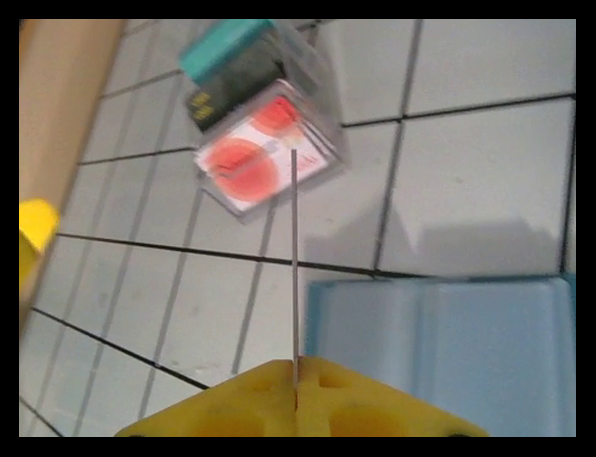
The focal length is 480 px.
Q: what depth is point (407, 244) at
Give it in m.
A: 0.278 m
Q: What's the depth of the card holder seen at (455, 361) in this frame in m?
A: 0.235 m
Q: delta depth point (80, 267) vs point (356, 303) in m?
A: 0.272 m
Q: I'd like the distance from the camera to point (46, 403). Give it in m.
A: 0.515 m
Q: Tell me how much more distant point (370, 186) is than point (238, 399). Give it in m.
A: 0.233 m
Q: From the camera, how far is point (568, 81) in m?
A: 0.242 m
